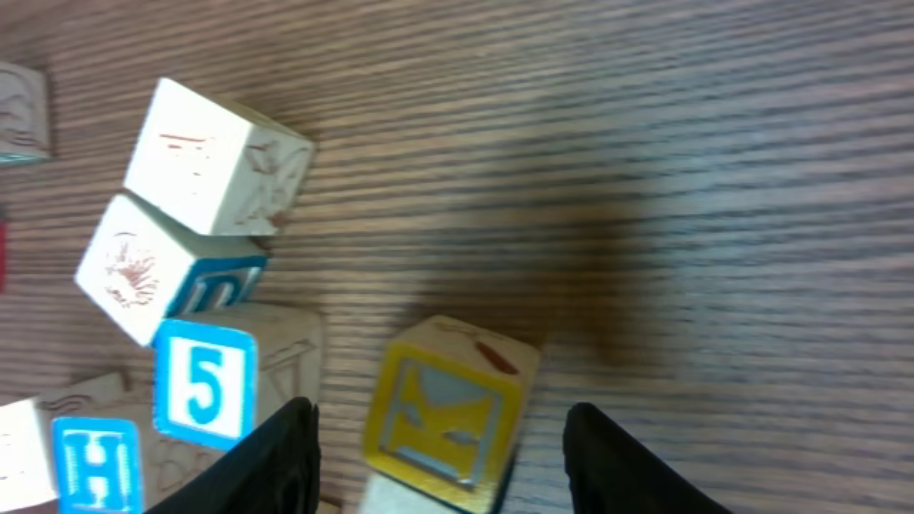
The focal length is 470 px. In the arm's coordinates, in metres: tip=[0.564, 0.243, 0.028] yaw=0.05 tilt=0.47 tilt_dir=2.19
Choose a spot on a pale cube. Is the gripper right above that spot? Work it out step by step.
Pale cube: at (239, 354)
Spot straight below the gripper: (451, 425)
Offset right in the picture ≈ -0.054 m
Offset up in the picture ≈ 0.011 m
Picture right, in the arm's axes = (cos(yaw), sin(yaw)) = (cos(0.05), sin(0.05)) = (0.999, 0.050)
Picture up, in the arm's axes = (-sin(yaw), cos(yaw)) = (-0.050, 0.999)
Move = offset right * picture right + offset up * picture up = -0.054 * (0.999, 0.050) + 0.011 * (-0.050, 0.999) = (-0.054, 0.008) m
Goal = tip + move = (0.564, 0.243) + (-0.054, 0.008) = (0.510, 0.251) m
Length of the move = sqrt((-0.054)^2 + 0.008^2) = 0.055 m
Lined up (within 0.02 m)? 0.055 >= 0.02, so no
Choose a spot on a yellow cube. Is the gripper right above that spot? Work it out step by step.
Yellow cube: at (454, 380)
Spot straight below the gripper: (451, 425)
Offset right in the picture ≈ 0.000 m
Offset up in the picture ≈ 0.010 m
Picture right, in the arm's axes = (cos(yaw), sin(yaw)) = (cos(0.05), sin(0.05)) = (0.999, 0.050)
Picture up, in the arm's axes = (-sin(yaw), cos(yaw)) = (-0.050, 0.999)
Move = offset right * picture right + offset up * picture up = 0.000 * (0.999, 0.050) + 0.010 * (-0.050, 0.999) = (-0.001, 0.010) m
Goal = tip + move = (0.564, 0.243) + (-0.001, 0.010) = (0.563, 0.253) m
Length of the move = sqrt((-0.001)^2 + 0.010^2) = 0.010 m
Lined up (within 0.02 m)? 0.010 < 0.02, so yes
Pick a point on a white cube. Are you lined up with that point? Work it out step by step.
White cube: at (220, 162)
Spot straight below the gripper: (451, 425)
Offset right in the picture ≈ -0.058 m
Offset up in the picture ≈ 0.056 m
Picture right, in the arm's axes = (cos(yaw), sin(yaw)) = (cos(0.05), sin(0.05)) = (0.999, 0.050)
Picture up, in the arm's axes = (-sin(yaw), cos(yaw)) = (-0.050, 0.999)
Move = offset right * picture right + offset up * picture up = -0.058 * (0.999, 0.050) + 0.056 * (-0.050, 0.999) = (-0.061, 0.053) m
Goal = tip + move = (0.564, 0.243) + (-0.061, 0.053) = (0.503, 0.296) m
Length of the move = sqrt((-0.061)^2 + 0.053^2) = 0.081 m
Lined up (within 0.02 m)? 0.081 >= 0.02, so no
